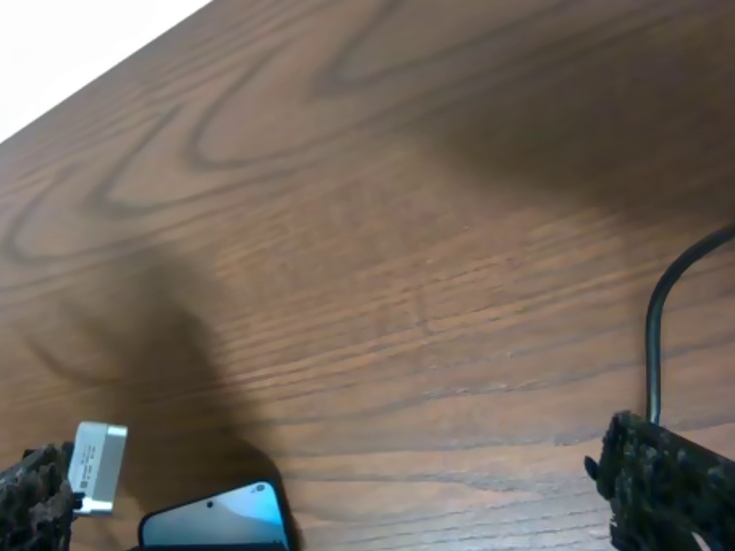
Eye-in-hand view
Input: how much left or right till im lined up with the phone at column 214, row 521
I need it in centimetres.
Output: I'd say 5.6 cm to the left.
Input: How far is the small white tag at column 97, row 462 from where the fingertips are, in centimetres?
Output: Around 19.8 cm, I'd say.
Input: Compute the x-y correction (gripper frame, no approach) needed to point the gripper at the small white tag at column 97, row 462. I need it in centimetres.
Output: It's 10.7 cm to the left and 11.2 cm down in the gripper's frame.
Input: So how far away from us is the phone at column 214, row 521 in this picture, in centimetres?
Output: 28.6 cm from the camera.
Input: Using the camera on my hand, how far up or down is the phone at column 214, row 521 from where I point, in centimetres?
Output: Move 16.4 cm down.
